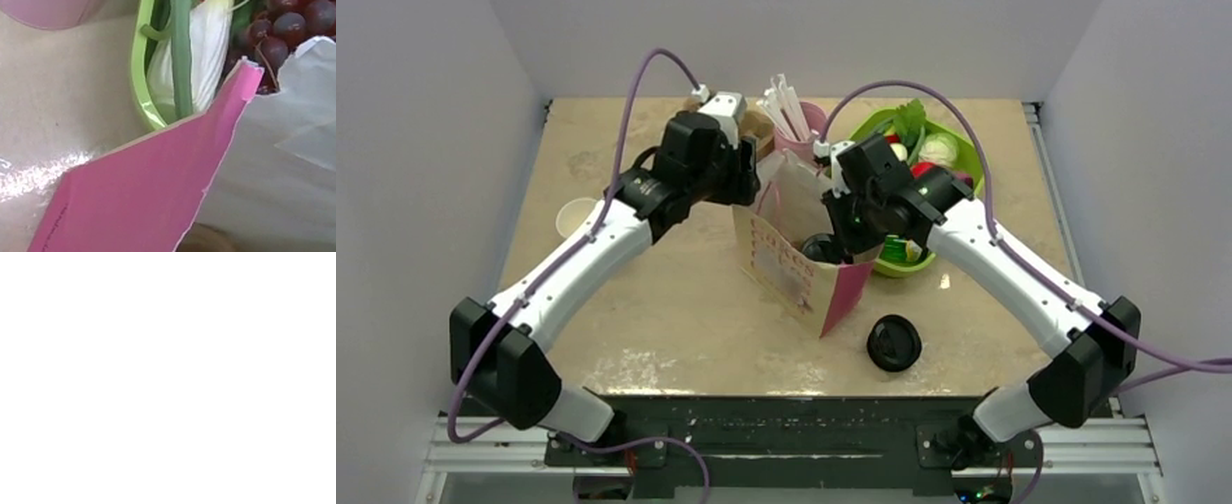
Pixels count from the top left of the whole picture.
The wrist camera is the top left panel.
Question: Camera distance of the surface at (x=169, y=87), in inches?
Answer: About 13.0 inches from the camera.

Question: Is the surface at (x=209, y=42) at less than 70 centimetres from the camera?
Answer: yes

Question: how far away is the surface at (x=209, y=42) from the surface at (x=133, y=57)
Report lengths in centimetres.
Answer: 6.6 centimetres

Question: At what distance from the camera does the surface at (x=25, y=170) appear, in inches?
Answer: Estimated at 14.2 inches.

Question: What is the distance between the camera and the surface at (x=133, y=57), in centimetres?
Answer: Roughly 32.1 centimetres.

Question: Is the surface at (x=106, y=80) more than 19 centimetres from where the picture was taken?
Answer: yes

